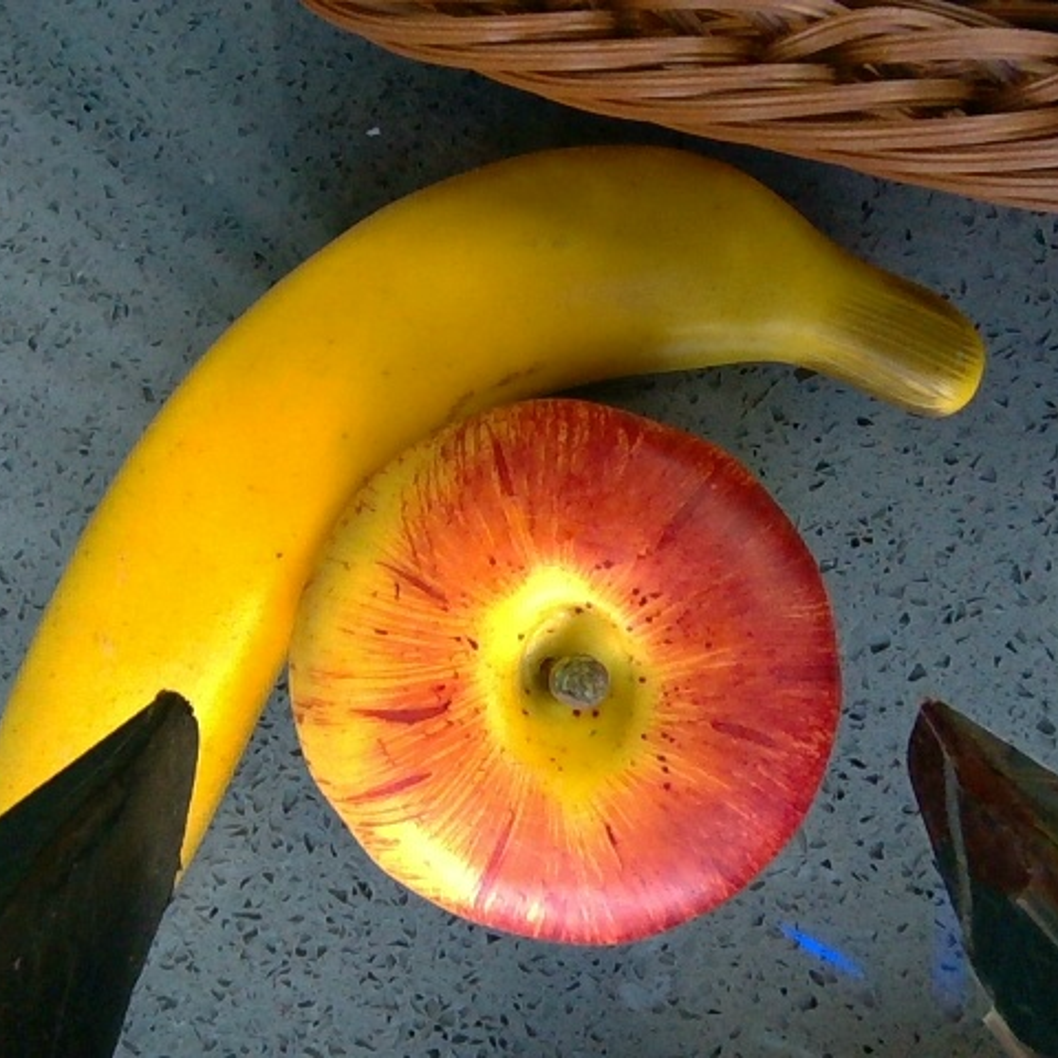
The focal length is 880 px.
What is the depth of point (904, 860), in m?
0.148
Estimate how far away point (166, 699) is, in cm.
9.5
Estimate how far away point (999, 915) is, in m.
0.084
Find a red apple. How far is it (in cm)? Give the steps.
Position in the image: (565, 682)
Endpoints: (314, 581), (824, 765)
Apparent size = √((824 − 314)² + (765 − 581)²) = 542 px
Actual size ≈ 6.3 cm
Depth = focal length × actual size / apparent size = 880 × 6.3 / 542 = 10.2 cm
